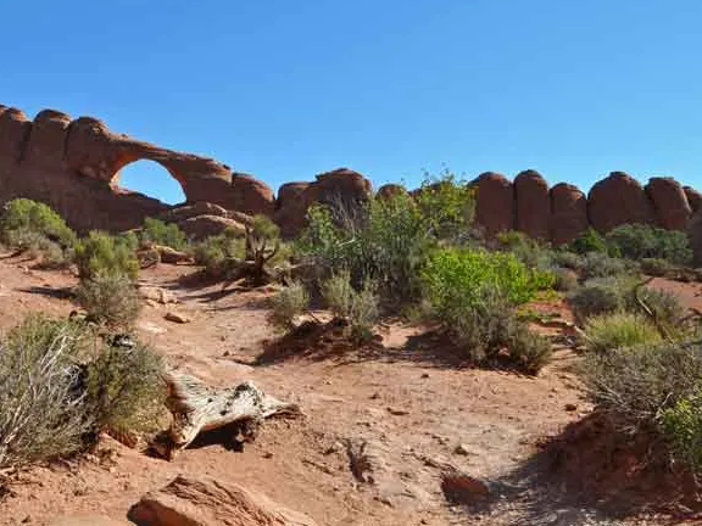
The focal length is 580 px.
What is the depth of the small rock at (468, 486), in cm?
444.1
